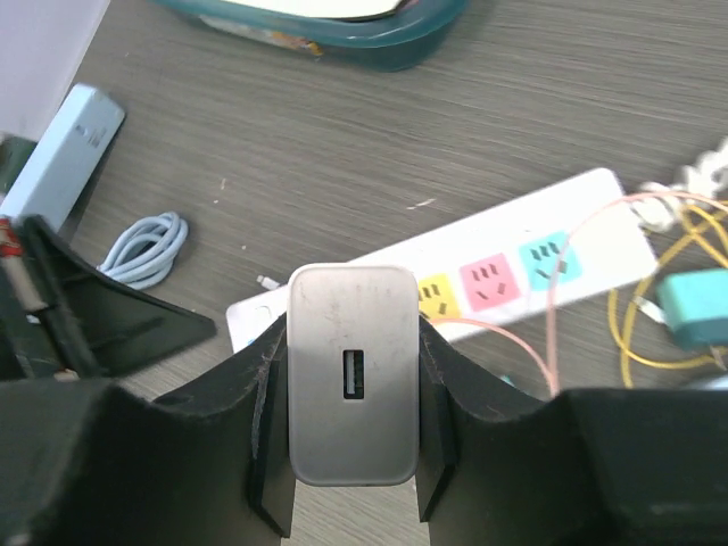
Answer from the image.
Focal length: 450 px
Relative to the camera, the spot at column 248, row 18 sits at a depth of 13.2 inches.
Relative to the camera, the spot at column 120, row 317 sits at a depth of 10.2 inches.
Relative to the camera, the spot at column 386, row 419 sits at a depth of 4.1 inches.
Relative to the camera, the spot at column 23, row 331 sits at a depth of 8.3 inches.
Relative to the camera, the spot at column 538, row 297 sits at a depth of 11.5 inches.
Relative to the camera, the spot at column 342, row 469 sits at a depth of 4.1 inches.
